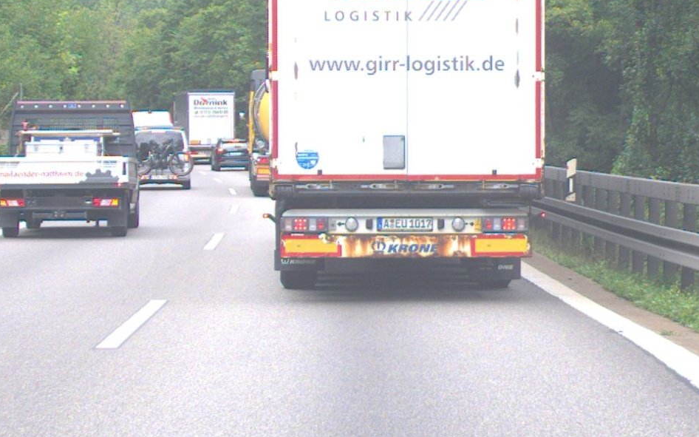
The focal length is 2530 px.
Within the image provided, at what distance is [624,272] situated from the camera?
27.6m

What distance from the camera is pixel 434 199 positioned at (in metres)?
26.5

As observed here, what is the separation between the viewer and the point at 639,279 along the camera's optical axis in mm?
25759

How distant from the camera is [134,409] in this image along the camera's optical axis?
552 inches

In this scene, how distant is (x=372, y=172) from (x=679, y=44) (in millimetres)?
33853

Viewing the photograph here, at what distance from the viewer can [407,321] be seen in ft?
67.8

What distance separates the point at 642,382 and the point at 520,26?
25.1 feet

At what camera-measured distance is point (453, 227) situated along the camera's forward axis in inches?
911

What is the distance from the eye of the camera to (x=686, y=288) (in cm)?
2335

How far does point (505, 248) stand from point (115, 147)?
1730 cm

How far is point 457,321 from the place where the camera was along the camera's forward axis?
20624mm

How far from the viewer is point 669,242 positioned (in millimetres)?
25073

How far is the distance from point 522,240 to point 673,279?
12.3 ft

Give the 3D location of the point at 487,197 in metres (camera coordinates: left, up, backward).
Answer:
(-1.30, 0.19, -23.87)

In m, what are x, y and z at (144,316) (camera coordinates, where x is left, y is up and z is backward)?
(1.74, -0.82, -21.59)

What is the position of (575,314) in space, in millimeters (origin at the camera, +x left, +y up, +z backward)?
(-1937, -821, -21693)

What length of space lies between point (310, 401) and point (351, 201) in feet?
31.6
